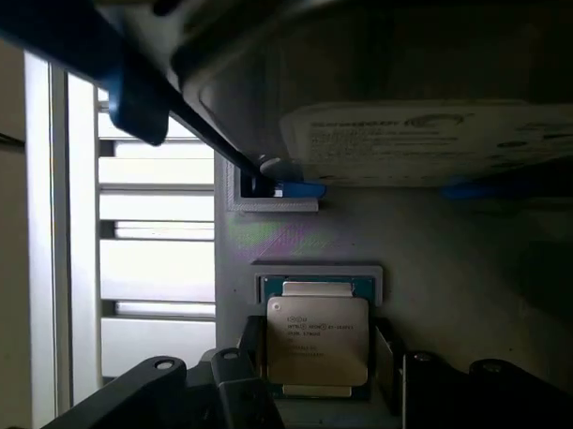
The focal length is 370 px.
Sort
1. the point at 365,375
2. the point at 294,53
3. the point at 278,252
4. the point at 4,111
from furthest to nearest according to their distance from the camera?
1. the point at 4,111
2. the point at 278,252
3. the point at 365,375
4. the point at 294,53

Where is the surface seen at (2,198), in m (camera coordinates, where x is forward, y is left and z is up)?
(1.055, 0.818, 0.047)

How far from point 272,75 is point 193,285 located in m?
0.151

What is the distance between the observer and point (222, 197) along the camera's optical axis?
169 millimetres

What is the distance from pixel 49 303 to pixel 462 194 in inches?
7.80

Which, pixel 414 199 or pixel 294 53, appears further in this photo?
pixel 414 199

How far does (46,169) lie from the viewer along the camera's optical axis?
177 millimetres

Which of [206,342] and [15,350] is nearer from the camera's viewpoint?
[206,342]

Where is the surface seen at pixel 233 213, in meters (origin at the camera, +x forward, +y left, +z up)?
(0.168, 0.024, 0.001)

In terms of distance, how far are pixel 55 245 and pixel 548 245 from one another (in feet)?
0.747

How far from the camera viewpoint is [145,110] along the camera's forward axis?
0.045m

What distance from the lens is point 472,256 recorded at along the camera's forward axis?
0.162 m

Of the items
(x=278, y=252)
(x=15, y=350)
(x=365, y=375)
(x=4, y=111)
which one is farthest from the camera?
(x=15, y=350)

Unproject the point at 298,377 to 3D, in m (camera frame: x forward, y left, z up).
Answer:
(0.148, -0.005, -0.066)

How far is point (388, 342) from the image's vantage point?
128 millimetres

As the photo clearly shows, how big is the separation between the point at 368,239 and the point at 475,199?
50mm

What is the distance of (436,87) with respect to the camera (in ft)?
0.138

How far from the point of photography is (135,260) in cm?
17.8

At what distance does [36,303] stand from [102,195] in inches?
2.46

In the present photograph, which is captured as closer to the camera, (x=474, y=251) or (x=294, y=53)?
(x=294, y=53)

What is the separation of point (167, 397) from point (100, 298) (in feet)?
0.345

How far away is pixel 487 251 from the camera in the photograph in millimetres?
161

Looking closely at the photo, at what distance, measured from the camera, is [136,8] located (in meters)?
0.030
